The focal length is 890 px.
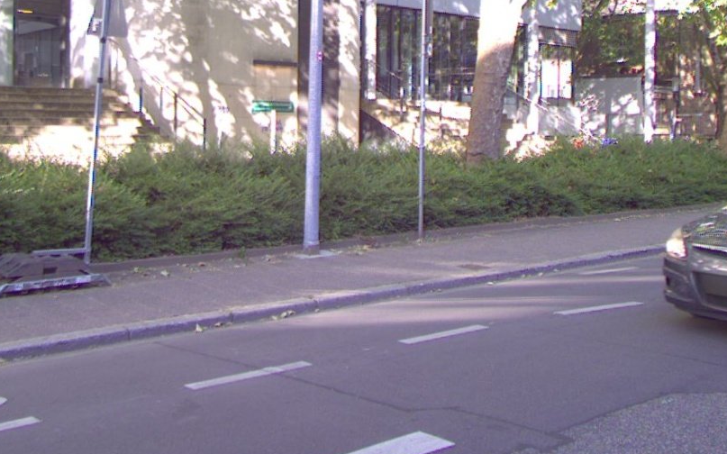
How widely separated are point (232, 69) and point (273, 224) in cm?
965

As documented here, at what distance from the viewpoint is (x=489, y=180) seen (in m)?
13.6

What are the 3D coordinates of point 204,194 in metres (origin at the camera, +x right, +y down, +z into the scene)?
(-1.87, -0.37, 10.35)

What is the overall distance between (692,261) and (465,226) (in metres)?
5.73

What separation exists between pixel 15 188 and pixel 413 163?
22.3ft

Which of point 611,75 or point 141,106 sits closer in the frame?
point 141,106

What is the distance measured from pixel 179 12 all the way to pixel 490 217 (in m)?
8.82

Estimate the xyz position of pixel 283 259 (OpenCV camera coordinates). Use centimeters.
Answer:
(-90, 35, 990)

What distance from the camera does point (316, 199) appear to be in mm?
10548

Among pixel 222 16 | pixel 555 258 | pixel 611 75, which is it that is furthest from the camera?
pixel 611 75

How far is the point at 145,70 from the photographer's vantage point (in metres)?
18.5

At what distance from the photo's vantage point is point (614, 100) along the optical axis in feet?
154

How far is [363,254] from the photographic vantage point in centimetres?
1055

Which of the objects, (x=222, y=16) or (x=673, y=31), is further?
(x=673, y=31)

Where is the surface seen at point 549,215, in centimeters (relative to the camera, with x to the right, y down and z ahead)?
(285, -20, 1419)

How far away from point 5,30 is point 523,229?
48.5 feet

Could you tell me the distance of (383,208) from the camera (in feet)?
38.8

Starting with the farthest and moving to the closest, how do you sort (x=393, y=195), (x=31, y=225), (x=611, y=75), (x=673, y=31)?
(x=611, y=75) → (x=673, y=31) → (x=393, y=195) → (x=31, y=225)

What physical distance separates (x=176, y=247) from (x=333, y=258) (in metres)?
1.79

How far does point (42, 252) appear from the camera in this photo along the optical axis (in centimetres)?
802

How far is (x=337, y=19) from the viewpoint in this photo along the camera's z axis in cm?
2152

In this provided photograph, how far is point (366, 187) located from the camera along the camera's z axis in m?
12.0

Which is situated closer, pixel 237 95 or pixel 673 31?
pixel 237 95
